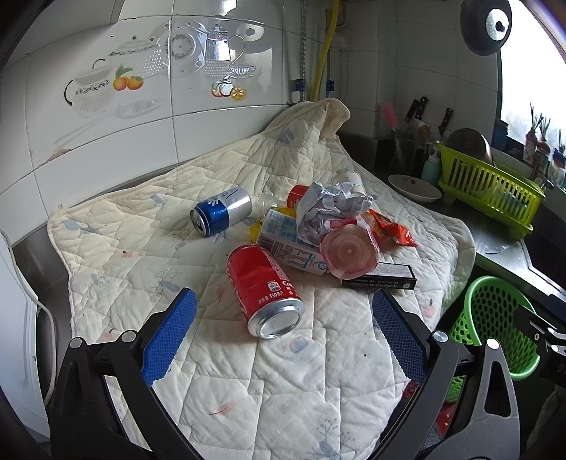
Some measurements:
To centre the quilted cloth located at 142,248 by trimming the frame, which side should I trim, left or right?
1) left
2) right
2)
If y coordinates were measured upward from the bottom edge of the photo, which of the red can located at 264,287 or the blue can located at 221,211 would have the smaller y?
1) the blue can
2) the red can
2)
